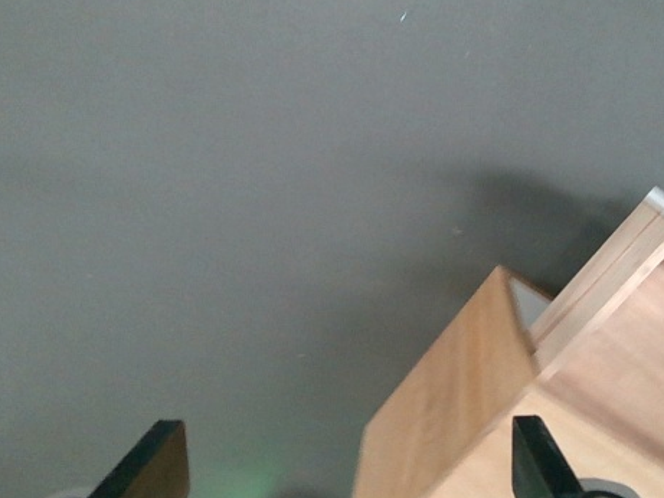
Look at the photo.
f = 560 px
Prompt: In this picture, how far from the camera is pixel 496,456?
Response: About 38.4 cm.

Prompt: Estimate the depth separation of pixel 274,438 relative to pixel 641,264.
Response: About 34.0 cm.

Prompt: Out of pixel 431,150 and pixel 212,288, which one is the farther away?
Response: Pixel 212,288.

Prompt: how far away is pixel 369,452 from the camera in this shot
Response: About 59.9 cm.

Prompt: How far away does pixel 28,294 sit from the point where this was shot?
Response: About 66.9 cm.

